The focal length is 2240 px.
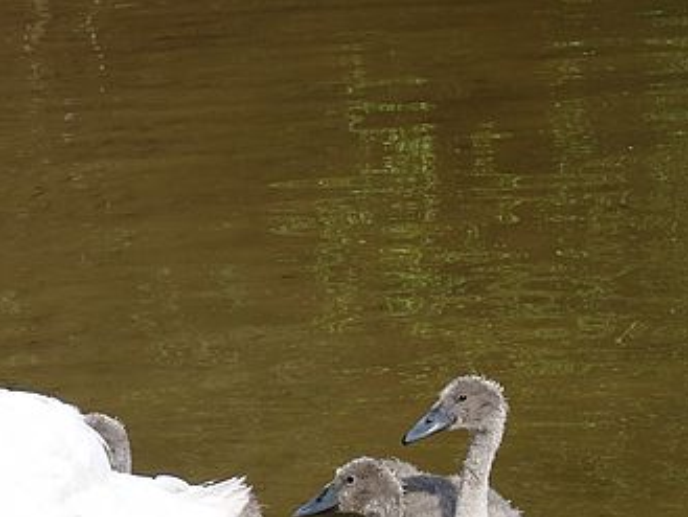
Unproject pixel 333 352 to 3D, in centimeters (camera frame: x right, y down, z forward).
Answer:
(-4, 40, 949)

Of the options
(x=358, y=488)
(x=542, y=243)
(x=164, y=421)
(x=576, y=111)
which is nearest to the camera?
(x=358, y=488)

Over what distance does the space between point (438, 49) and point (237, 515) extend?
7.43 metres

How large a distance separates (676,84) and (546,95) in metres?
0.74

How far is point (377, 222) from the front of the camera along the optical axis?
11084 millimetres

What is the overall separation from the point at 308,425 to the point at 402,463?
0.73 metres

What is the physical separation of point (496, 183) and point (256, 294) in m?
1.93

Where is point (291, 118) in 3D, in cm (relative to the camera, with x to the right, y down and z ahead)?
(-31, -81, 1308)

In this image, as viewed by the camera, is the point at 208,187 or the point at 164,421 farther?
the point at 208,187

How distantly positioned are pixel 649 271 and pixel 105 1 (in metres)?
7.71

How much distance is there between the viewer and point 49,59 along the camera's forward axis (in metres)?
15.1

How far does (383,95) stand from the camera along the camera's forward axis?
1342 cm

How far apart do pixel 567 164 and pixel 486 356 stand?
2721mm

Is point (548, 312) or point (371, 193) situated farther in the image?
point (371, 193)

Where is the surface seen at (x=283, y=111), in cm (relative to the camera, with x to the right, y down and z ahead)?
(-36, -86, 1322)

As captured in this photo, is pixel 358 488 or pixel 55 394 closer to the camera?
pixel 358 488

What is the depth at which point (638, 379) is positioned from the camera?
8.90m

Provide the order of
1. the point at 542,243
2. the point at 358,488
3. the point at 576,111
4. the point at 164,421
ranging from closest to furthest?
the point at 358,488 → the point at 164,421 → the point at 542,243 → the point at 576,111

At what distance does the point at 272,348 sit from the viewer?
9548 mm

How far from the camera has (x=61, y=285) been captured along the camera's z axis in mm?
10573

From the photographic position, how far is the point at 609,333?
9.38 metres

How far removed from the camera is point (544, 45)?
46.7ft

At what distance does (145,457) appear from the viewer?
28.0 feet
